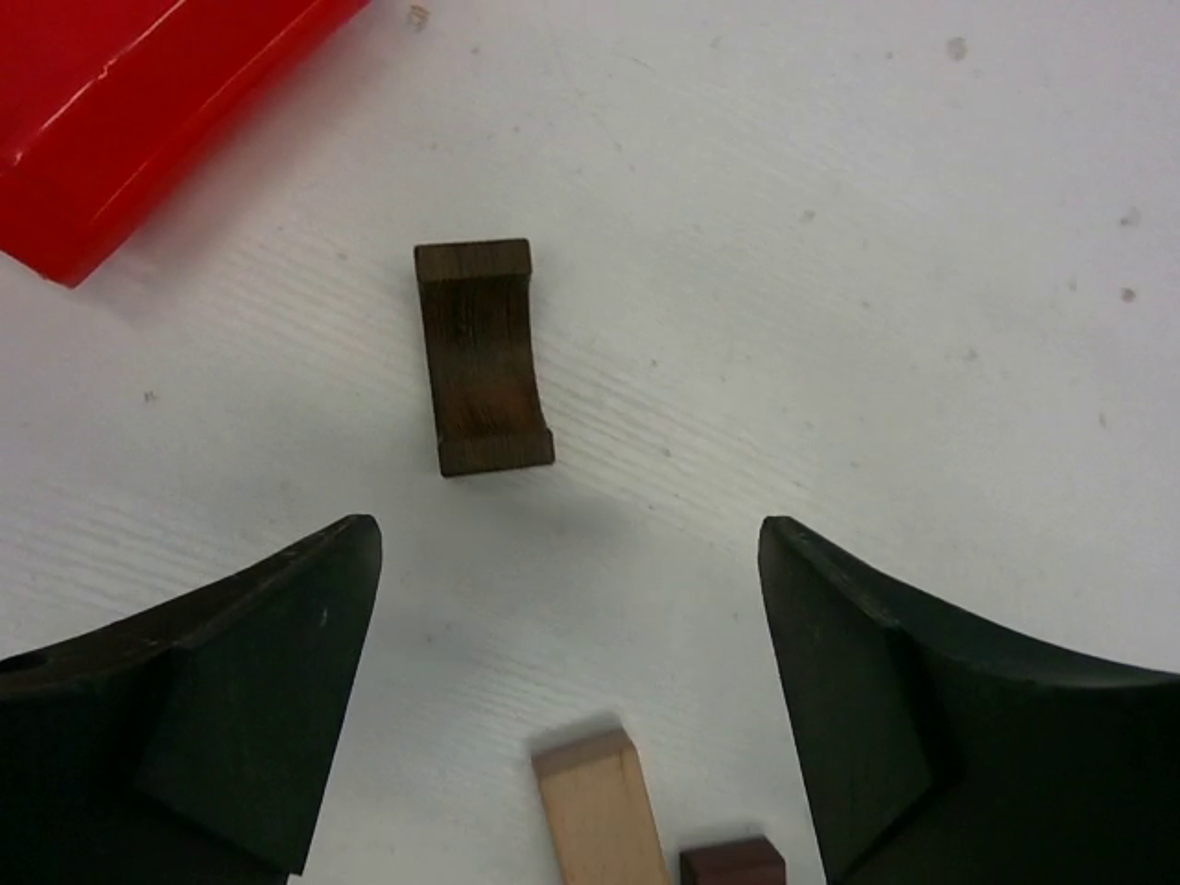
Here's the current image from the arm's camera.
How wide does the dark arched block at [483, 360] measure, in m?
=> 0.030 meters
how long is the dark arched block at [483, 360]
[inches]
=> 2.4 inches
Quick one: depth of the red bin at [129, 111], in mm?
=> 160 millimeters
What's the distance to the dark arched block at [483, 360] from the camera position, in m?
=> 0.198 meters
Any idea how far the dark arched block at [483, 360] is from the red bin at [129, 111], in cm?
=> 9.8 centimeters
